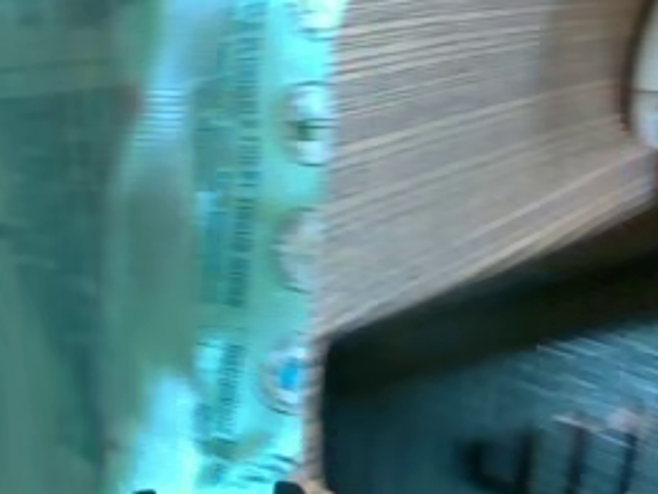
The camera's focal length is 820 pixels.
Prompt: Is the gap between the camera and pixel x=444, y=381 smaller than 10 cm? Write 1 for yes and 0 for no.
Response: 1

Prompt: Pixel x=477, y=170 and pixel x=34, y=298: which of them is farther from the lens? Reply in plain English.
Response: Pixel x=477, y=170 is more distant.

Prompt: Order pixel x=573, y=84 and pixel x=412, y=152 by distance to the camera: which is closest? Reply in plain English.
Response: Pretty sure it's pixel x=412, y=152.

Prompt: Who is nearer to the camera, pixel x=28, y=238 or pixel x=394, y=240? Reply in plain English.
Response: pixel x=28, y=238

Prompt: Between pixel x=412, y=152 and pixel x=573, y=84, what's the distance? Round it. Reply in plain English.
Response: Roughly 8 cm in a straight line.

